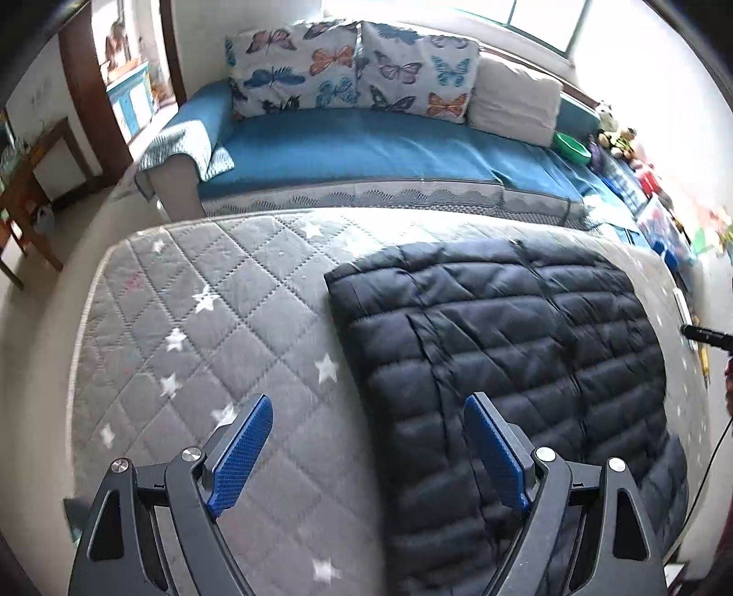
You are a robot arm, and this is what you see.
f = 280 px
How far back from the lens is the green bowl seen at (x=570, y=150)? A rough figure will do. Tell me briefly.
Roughly 1233 millimeters from the viewpoint.
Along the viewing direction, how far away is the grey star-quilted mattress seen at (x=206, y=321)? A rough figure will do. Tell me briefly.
That's 275 millimeters.
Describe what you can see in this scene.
A dark quilted garment or cover lies on a grey padded surface patterned with white stars, with two blue-padded gripper arms in front of it. Behind it is a blue-covered sofa with butterfly-print cushions and a plain pale cushion under a window. Toys and other items are piled along the right side, and a doorway opens to another area at the upper left.
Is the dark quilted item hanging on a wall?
No, it isn't.
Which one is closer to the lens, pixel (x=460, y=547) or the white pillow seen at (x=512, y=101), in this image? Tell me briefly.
Pixel (x=460, y=547), by the look of it.
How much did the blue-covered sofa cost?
The photo can't tell me that.
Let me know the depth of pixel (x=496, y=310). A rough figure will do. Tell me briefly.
That's 273 millimeters.
